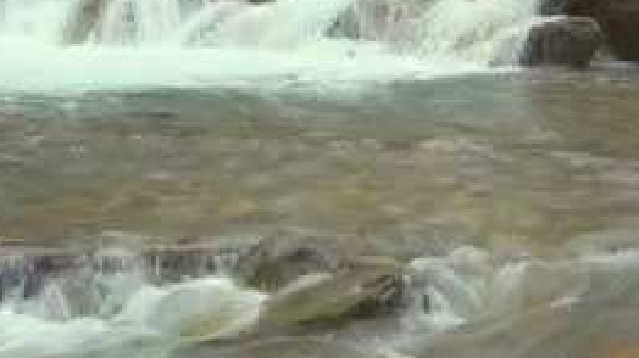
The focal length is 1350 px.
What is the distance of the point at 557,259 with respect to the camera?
7.73m

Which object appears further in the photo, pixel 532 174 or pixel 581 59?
pixel 581 59

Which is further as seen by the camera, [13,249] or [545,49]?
[545,49]

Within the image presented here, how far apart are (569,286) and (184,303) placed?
2064 mm

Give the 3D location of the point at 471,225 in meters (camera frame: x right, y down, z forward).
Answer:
(0.94, 0.28, 8.37)

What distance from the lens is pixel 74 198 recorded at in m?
9.12

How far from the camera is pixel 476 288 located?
7.32 meters

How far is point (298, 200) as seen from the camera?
9020mm

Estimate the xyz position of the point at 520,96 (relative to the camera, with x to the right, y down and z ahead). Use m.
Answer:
(1.97, -0.81, 13.36)

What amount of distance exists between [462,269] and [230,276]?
4.21 feet

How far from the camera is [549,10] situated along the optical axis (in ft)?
52.4

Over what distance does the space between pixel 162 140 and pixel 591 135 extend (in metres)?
3.57

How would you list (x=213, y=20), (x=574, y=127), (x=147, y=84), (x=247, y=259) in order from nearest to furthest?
(x=247, y=259)
(x=574, y=127)
(x=147, y=84)
(x=213, y=20)

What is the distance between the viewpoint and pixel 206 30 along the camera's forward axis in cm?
1739

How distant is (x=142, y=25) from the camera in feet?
57.8

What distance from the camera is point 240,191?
30.5 feet

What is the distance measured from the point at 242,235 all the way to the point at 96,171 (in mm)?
2270

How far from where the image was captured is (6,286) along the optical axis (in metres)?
7.31

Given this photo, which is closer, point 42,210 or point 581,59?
point 42,210

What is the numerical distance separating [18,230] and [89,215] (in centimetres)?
56

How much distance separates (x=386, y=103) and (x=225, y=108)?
157 centimetres

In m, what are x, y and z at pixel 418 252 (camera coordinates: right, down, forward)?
(0.57, 0.42, 7.84)

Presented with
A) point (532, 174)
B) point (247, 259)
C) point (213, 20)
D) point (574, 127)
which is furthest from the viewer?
point (213, 20)
